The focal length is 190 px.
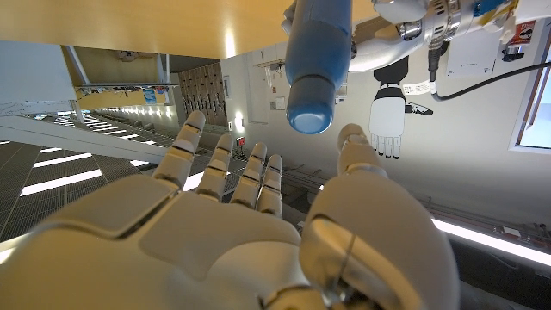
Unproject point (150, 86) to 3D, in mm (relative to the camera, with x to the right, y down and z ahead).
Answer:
(-2828, -1571, 4443)

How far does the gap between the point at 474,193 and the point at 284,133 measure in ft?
14.566

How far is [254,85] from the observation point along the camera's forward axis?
19.412 ft

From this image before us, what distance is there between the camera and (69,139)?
4206mm

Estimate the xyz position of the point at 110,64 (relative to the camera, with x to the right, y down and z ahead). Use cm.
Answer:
(-358.7, -196.3, 424.9)

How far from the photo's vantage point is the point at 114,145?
4735 millimetres

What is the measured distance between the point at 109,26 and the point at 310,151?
4.919 m

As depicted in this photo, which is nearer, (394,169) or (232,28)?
(232,28)

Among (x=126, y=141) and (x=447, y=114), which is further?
(x=126, y=141)

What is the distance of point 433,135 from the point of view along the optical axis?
409.8cm

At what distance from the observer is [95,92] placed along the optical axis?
4133mm

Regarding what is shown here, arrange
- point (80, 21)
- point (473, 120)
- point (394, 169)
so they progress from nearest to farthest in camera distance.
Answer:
point (80, 21) → point (473, 120) → point (394, 169)

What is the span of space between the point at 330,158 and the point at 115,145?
5.485m

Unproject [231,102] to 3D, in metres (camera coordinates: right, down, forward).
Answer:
(-1.402, -1.809, 6.591)

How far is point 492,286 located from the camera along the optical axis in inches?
125.98

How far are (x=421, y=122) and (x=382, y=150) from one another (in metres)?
0.928

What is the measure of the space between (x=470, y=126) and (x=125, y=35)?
5444mm

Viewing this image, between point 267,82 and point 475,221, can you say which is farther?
point 267,82

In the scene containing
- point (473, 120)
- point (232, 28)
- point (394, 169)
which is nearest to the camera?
point (232, 28)

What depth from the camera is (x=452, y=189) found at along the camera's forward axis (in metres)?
4.143

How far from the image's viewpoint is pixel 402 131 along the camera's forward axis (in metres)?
4.401

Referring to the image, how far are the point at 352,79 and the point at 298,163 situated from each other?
8.080 feet

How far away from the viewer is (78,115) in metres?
4.179
